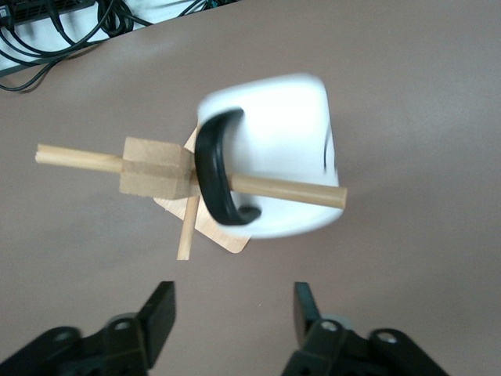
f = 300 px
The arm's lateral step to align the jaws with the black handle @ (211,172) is 0.4 inches to the left.
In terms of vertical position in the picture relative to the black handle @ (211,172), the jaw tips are further down.
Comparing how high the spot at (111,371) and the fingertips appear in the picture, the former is lower.
